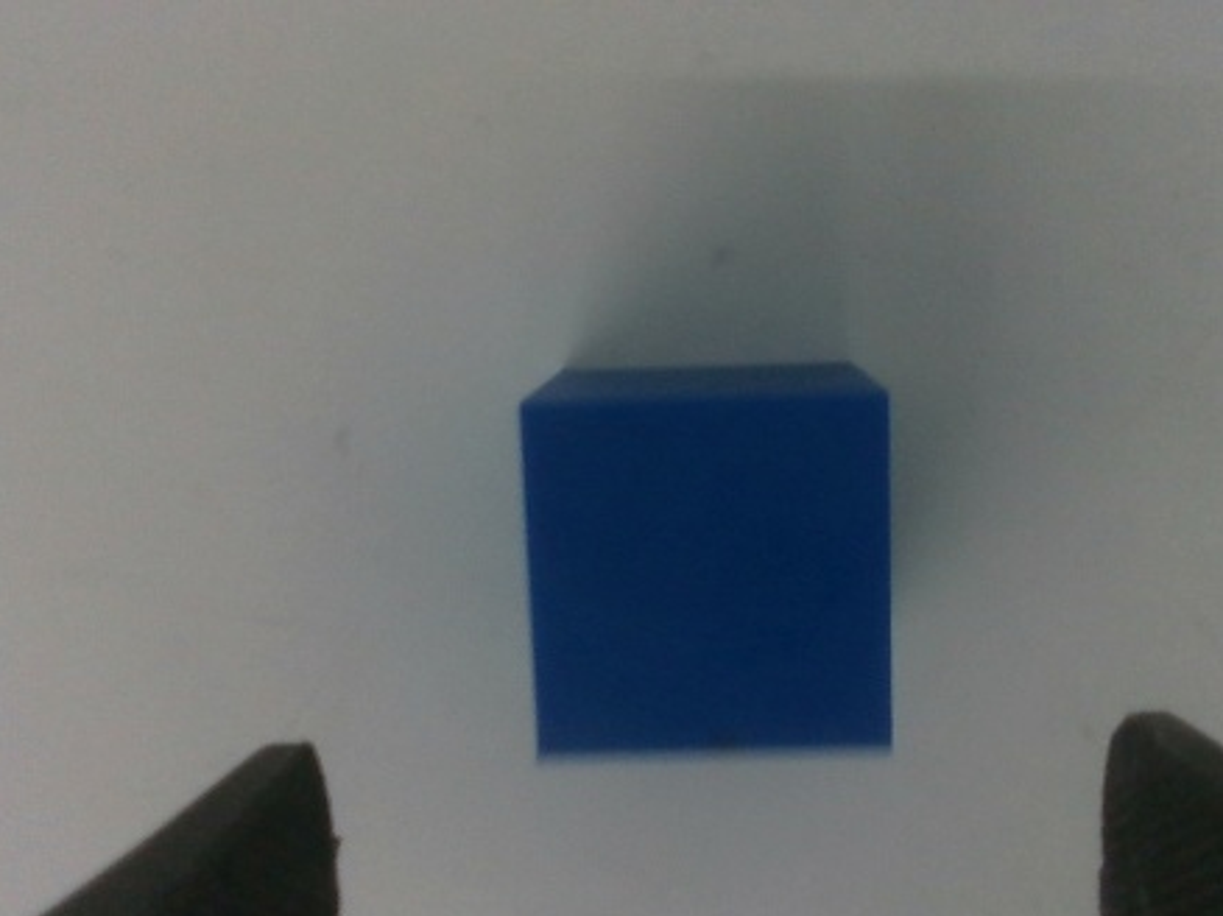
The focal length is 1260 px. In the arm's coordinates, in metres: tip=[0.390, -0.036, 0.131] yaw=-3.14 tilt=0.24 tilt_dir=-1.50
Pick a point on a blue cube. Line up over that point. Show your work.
Blue cube: at (710, 559)
Spot straight below the gripper: (735, 663)
Gap right in the picture ~ -0.003 m
Gap up in the picture ~ 0.015 m
Picture right, in the arm's axes = (cos(yaw), sin(yaw)) = (cos(-3.14), sin(-3.14)) = (-1.000, -0.002)
Picture up, in the arm's axes = (-sin(yaw), cos(yaw)) = (0.002, -1.000)
Move = gap right * picture right + gap up * picture up = -0.003 * (-1.000, -0.002) + 0.015 * (0.002, -1.000) = (0.003, -0.015) m
New position = tip + move = (0.390, -0.036) + (0.003, -0.015) = (0.393, -0.051) m
Distance to move = sqrt(0.003**2 + (-0.015)**2) = 0.015 m
Lined up before moving (within 0.02 m)? 0.015 < 0.02, so yes
